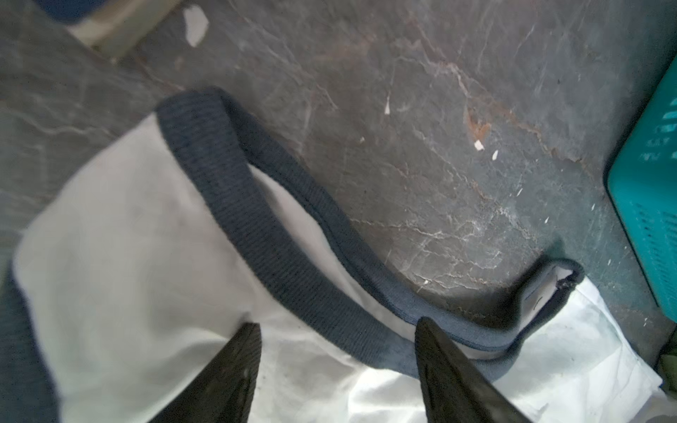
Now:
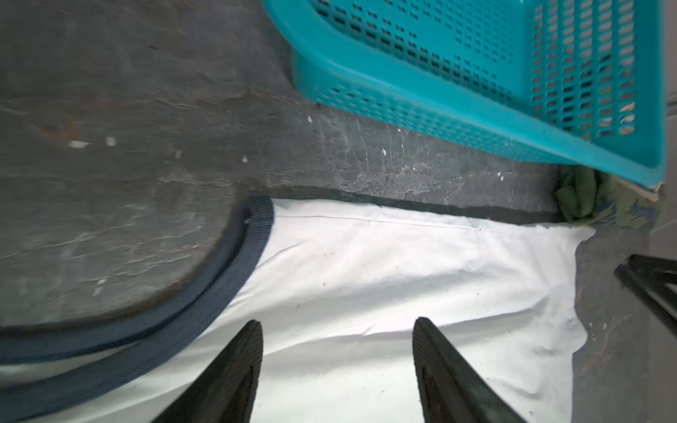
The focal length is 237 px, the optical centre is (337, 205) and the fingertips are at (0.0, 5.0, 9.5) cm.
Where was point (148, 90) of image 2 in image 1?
[536, 121]
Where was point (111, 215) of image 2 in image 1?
[461, 224]
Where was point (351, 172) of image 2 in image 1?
[586, 269]
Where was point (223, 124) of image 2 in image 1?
[553, 181]
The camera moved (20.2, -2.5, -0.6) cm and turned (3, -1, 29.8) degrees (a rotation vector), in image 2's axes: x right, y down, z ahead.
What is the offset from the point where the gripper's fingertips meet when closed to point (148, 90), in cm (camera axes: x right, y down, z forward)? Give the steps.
Same point in image 1: (536, 121)
Lens distortion: small
Corrected for the turn = (536, 121) rotated by (-3, 1, -29.8) degrees = (473, 46)
Shift in x = 473 - 148 = 325 px
Pixels from centre = 473 - 337 = 136 px
Depth = (focal length × move right - pixels from centre × move ahead) / shift = (237 × 20.2 - 136 × (-0.6)) / 325 = (4787.4 - (-81.6)) / 325 = 4869 / 325 = 15.0 cm
Right of the camera ≈ -12.0 cm
Down from the camera ≈ -6.8 cm
From the fingertips = (right, down, depth) - fingertips = (-12.0, -6.8, 15.0) - (0.0, 5.0, 9.5) = (-12.0, -11.8, 5.5) cm
If I closed now, would that point be between the fingertips? no
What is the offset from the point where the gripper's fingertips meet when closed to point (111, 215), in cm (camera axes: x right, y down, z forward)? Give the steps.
Same point in image 1: (461, 224)
Lens distortion: small
Corrected for the turn = (461, 224) rotated by (-3, 1, -29.8) degrees = (462, 170)
Shift in x = 462 - 111 = 351 px
Pixels from centre = 462 - 337 = 125 px
Depth = (focal length × move right - pixels from centre × move ahead) / shift = (237 × 20.2 - 125 × (-0.6)) / 351 = (4787.4 - (-75)) / 351 = 4862.4 / 351 = 13.9 cm
Right of the camera = (x - centre x) × depth / focal length = (111 - 337) × 13.9 / 237 = -13.3 cm
Down from the camera = (y - centre y) × depth / focal length = (215 - 205) × 13.9 / 237 = 0.6 cm
From the fingertips = (right, down, depth) - fingertips = (-13.3, 0.6, 13.9) - (0.0, 5.0, 9.5) = (-13.3, -4.4, 4.4) cm
If I closed now, would that point be between the fingertips? no
